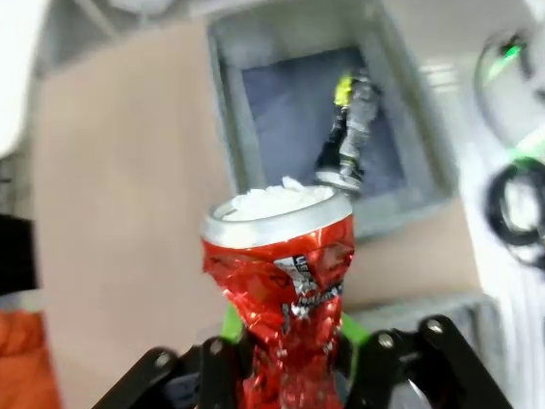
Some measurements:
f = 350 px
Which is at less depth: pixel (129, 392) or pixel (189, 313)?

pixel (129, 392)

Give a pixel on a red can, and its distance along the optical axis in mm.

(286, 311), 109 mm

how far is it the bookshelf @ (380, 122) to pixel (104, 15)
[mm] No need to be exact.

not in view

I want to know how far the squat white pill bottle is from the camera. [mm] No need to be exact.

not in the image

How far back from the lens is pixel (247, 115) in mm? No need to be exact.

~429 mm

